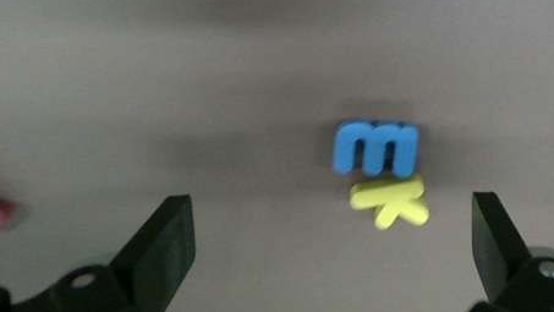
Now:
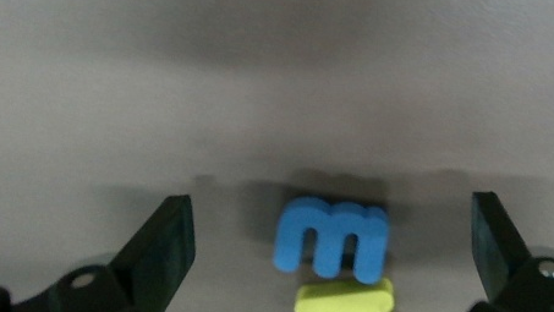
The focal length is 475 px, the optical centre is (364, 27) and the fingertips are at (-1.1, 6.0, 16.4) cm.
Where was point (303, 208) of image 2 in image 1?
[354, 124]
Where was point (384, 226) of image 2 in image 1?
[415, 134]
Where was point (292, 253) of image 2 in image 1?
[347, 158]
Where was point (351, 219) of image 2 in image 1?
[390, 130]
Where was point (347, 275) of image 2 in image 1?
[388, 174]
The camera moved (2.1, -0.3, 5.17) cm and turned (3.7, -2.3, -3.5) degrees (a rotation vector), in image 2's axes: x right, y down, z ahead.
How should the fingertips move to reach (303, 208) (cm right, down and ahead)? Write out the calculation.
In image 1: (354, 124)
Lens distortion: small
Corrected for the turn = (354, 124) rotated by (-3.7, 2.3, 3.5) degrees = (366, 156)
Parallax in x = 366 - 303 = 63 px
Pixels from centre = 366 - 364 = 2 px
Depth = (focal length · move right - pixels from centre · move ahead) / parallax = (475 · 2.1 - 2 · 5.17) / 63 = (997.5 - 10.34) / 63 = 987.16 / 63 = 15.7 cm
Right of the camera = (x - centre x) · depth / focal length = (303 - 364) · 15.7 / 475 = -2.0 cm
Down from the camera = (y - centre y) · depth / focal length = (208 - 27) · 15.7 / 475 = 6.0 cm
From the fingertips = (right, down, depth) - fingertips = (-2.0, 6.0, 15.7) - (-1.1, 6.0, 16.4) = (-0.9, 0.0, -0.7) cm
Would closing now pinch that exact spot? yes
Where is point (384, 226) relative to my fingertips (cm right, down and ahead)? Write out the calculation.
In image 1: (415, 134)
Lens distortion: small
Corrected for the turn = (415, 134) rotated by (-3.7, 2.3, 3.5) degrees = (428, 171)
Parallax in y = 171 - 226 = -55 px
Pixels from centre = 171 - 27 = 144 px
Depth = (focal length · move down - pixels from centre · move ahead) / parallax = (475 · (-0.3) - 144 · 5.17) / (-55) = (-142.5 - 744.48) / (-55) = -886.98 / (-55) = 16.1 cm
Right of the camera = (x - centre x) · depth / focal length = (384 - 364) · 16.1 / 475 = 0.7 cm
Down from the camera = (y - centre y) · depth / focal length = (226 - 27) · 16.1 / 475 = 6.7 cm
From the fingertips = (right, down, depth) - fingertips = (0.7, 6.7, 16.1) - (-1.1, 6.0, 16.4) = (1.8, 0.7, -0.3) cm
Would closing now pinch that exact spot? yes
